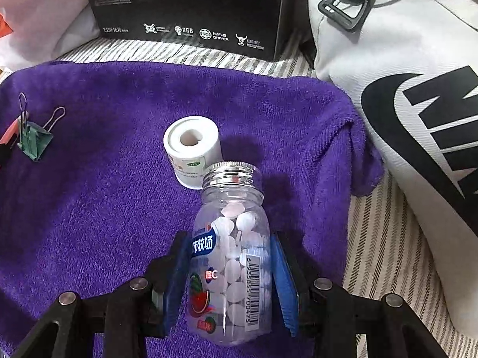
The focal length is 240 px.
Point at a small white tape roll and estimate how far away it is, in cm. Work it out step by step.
Location: (191, 140)
Opposite edges: (171, 161), (219, 142)
Apparent size = sqrt((219 - 171)**2 + (161 - 142)**2) = 52 px
Physical size ~ 2.6 cm
Depth = focal length * physical size / apparent size = 240 * 2.6 / 52 = 12.0 cm
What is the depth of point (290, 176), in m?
0.140
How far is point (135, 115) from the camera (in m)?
0.164
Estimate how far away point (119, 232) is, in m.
0.129
